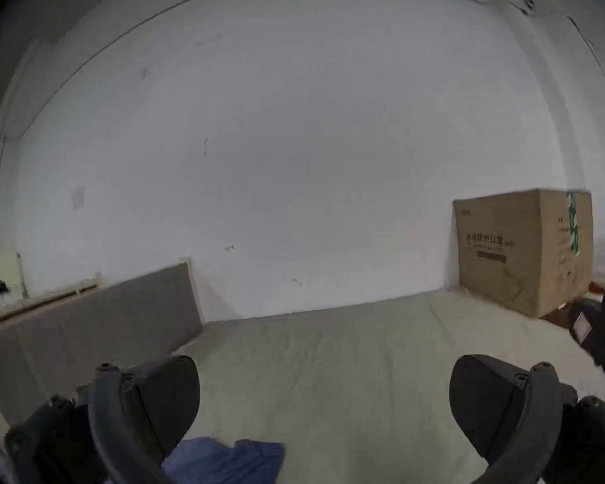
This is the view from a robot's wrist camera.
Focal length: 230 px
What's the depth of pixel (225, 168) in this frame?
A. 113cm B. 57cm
A
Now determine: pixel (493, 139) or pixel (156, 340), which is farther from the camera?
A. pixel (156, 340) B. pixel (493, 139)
B
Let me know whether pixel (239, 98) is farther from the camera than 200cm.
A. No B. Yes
A
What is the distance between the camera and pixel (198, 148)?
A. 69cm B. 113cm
B
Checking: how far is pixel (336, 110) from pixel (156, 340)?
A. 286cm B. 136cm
B
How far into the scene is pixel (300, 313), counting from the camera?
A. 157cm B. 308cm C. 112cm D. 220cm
C
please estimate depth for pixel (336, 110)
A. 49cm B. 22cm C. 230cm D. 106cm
D
